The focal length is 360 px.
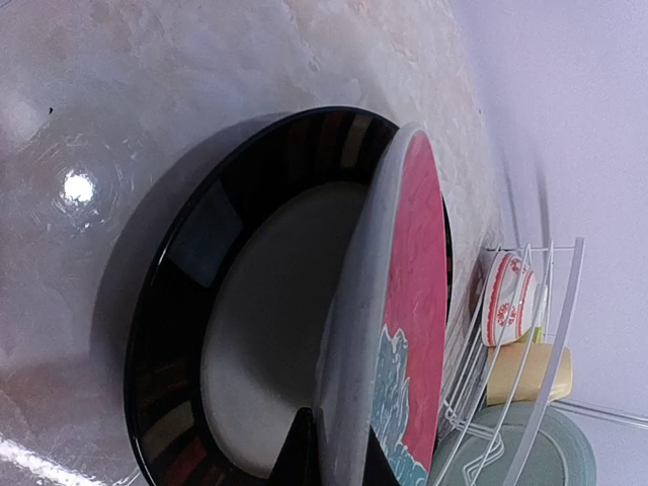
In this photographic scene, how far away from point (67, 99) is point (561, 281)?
2.073ft

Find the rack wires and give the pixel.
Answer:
(563, 342)

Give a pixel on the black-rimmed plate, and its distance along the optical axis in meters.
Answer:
[181, 304], 0.103 meters

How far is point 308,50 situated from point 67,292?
5.69 inches

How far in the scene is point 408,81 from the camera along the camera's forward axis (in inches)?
8.79

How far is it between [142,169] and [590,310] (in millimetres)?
672

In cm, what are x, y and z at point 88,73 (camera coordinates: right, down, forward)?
(-7.5, -5.4, 8.7)

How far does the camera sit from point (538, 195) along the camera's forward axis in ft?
1.356

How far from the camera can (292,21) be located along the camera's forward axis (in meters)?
0.144

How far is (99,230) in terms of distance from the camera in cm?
10.0

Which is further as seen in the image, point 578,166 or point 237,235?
point 578,166

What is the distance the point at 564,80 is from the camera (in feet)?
0.934

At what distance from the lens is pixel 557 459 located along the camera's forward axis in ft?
0.819

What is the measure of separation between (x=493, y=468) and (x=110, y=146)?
40.0cm

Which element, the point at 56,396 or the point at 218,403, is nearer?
the point at 56,396

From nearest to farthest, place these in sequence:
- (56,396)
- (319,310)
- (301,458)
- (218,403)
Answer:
(301,458) < (56,396) < (218,403) < (319,310)

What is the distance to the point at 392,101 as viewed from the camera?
0.212 meters

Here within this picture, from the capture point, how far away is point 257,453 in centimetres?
14.3

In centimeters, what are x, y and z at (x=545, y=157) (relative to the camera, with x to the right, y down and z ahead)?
(26.4, -10.4, 36.6)
